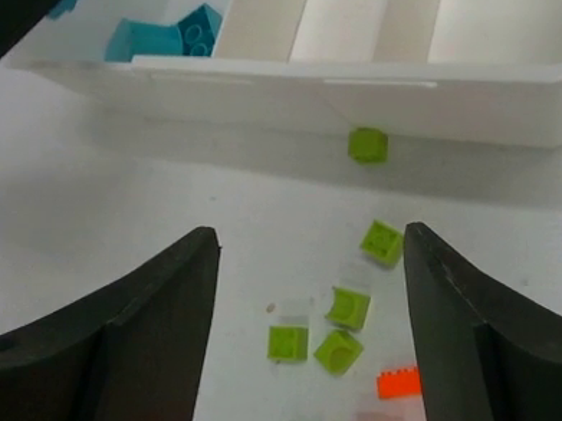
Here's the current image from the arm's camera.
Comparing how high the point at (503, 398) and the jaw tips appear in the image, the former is lower.
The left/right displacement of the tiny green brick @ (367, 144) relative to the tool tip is 1in to the right.
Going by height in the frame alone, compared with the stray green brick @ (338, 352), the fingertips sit higher.
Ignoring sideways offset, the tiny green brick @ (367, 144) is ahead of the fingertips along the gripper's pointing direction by 4in.
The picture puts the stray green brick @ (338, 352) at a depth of 10in.
